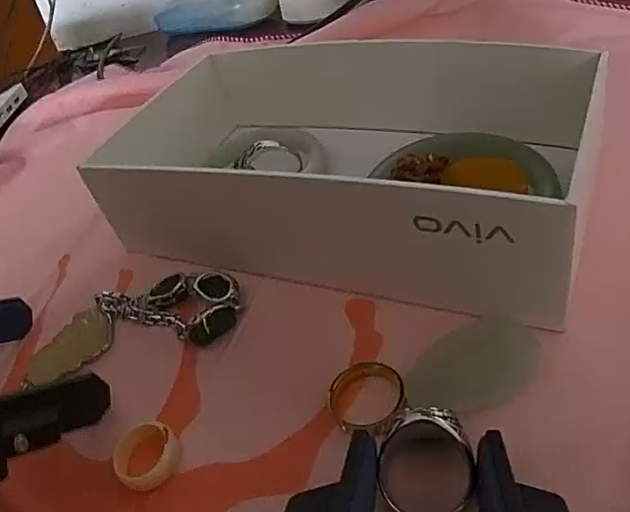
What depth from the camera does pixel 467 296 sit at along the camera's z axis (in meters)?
0.149

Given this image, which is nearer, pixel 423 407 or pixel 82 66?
pixel 423 407

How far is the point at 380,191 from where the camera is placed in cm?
13.6

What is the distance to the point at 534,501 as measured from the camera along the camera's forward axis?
0.082 meters

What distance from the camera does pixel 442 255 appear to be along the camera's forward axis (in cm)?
14.2

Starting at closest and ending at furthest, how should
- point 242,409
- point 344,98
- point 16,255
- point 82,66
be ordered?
point 242,409 < point 344,98 < point 16,255 < point 82,66

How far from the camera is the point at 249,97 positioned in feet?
0.863

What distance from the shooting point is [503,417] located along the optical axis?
0.416ft

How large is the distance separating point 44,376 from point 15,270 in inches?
3.79

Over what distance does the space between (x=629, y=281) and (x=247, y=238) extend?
4.85 inches

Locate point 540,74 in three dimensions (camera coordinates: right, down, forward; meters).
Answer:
(0.080, -0.070, 0.180)

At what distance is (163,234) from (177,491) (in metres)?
0.100

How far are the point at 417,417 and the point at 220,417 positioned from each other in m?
0.064

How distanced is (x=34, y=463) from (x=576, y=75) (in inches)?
9.36

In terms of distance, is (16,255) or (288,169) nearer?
(288,169)

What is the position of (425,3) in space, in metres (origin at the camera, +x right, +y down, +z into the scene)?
(0.060, -0.155, 0.299)

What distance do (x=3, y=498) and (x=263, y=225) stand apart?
13.5 centimetres

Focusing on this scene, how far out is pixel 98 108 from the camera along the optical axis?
37.2 centimetres

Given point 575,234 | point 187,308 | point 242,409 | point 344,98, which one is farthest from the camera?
point 344,98

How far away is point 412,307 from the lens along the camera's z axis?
16.3 cm

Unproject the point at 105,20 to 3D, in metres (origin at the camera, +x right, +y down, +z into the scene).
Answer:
(-0.269, -0.292, 0.592)

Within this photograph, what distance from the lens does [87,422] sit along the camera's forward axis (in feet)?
0.539

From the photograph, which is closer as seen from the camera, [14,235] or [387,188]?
[387,188]
